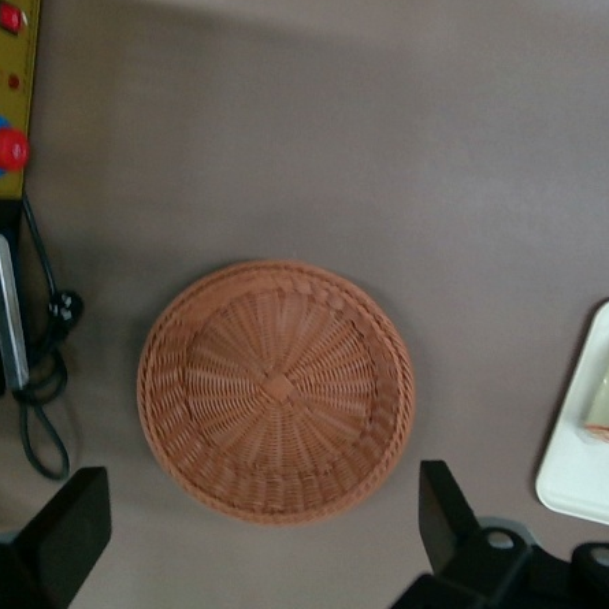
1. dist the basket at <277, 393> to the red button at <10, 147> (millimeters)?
About 367 millimeters.
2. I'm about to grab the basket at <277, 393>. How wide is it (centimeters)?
About 29.0 centimeters.
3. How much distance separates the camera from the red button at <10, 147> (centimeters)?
About 50.8 centimeters.
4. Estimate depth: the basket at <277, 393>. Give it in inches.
About 23.7 inches.
